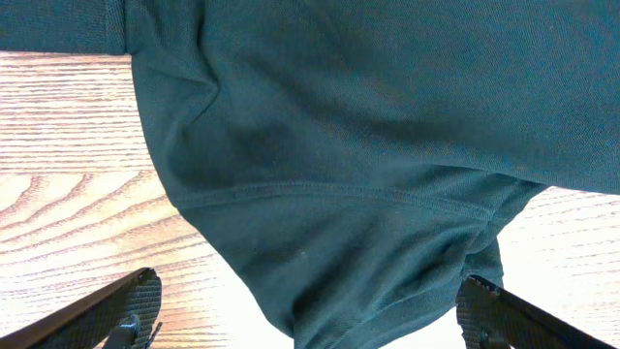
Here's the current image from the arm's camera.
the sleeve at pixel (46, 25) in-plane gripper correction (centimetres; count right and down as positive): [-11.1, -7.1]
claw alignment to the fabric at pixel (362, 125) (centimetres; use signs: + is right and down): [2.7, -2.3]
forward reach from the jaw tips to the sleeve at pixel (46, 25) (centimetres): 7.4
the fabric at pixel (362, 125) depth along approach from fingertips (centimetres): 8.8
